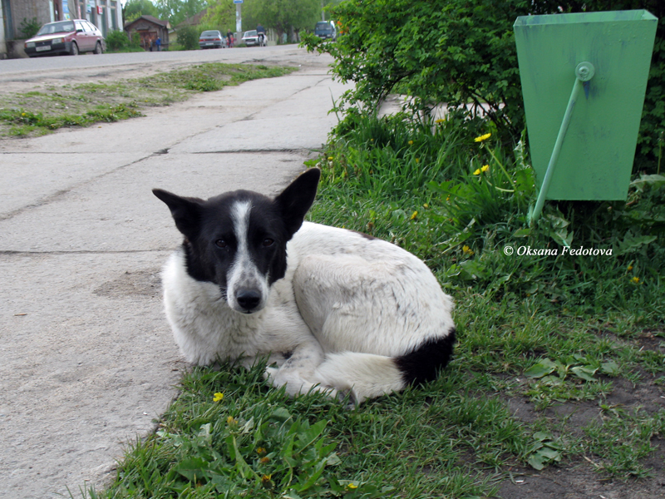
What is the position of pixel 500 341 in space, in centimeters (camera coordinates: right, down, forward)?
(87, 47, 293)

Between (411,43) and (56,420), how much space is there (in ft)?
12.0

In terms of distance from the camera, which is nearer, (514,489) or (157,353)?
(514,489)

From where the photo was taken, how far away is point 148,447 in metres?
1.99

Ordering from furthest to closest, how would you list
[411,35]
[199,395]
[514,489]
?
[411,35] > [199,395] > [514,489]

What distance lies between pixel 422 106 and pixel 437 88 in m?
0.63

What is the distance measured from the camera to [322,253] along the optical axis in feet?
9.99

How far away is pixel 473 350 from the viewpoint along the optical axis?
9.66ft

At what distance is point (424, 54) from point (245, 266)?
8.91ft

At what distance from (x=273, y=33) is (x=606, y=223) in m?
75.3

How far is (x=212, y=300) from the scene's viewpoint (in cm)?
269

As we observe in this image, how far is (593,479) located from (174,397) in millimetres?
1653

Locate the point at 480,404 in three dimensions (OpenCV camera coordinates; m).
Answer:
(0.63, 0.66, 2.43)

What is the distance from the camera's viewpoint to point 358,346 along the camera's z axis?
2.63m

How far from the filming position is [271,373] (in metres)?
2.56

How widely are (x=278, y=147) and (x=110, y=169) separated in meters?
1.93

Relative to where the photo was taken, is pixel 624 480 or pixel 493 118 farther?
pixel 493 118

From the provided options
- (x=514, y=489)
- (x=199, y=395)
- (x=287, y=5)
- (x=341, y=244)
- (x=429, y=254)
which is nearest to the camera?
(x=514, y=489)

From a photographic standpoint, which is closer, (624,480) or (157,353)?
(624,480)

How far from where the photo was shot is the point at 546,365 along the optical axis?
9.08 ft

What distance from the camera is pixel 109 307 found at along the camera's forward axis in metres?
3.19

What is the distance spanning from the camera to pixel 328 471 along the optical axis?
1.99 m

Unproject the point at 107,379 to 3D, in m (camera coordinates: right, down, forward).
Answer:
(-0.99, 0.57, 2.49)
